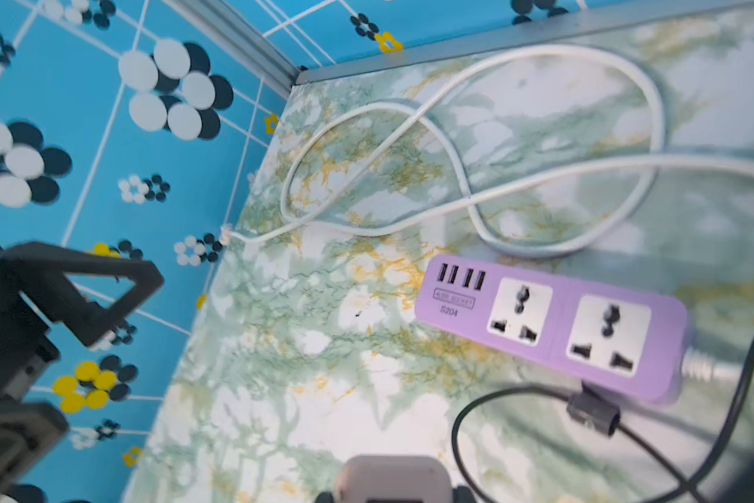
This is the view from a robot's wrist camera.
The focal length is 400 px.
The longest measurement of the lilac power strip is around 0.155 metres.
